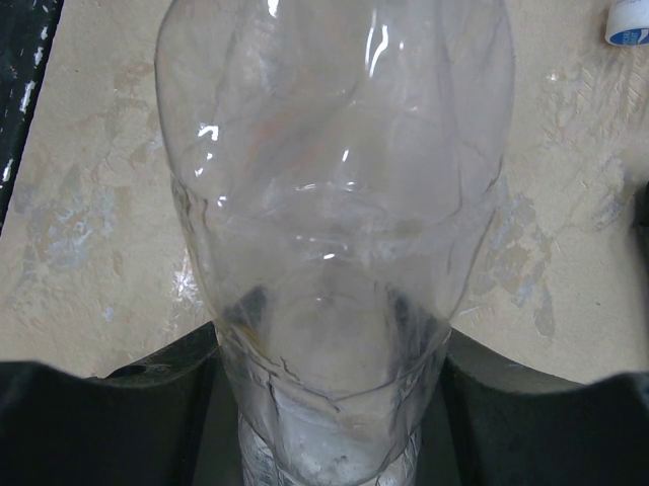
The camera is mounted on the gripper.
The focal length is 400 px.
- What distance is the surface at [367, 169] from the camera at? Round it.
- 9 inches
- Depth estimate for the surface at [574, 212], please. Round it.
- 10 inches
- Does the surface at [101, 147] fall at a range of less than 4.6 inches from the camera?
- no
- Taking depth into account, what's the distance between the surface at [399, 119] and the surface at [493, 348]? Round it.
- 6 inches
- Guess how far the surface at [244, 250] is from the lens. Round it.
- 9 inches
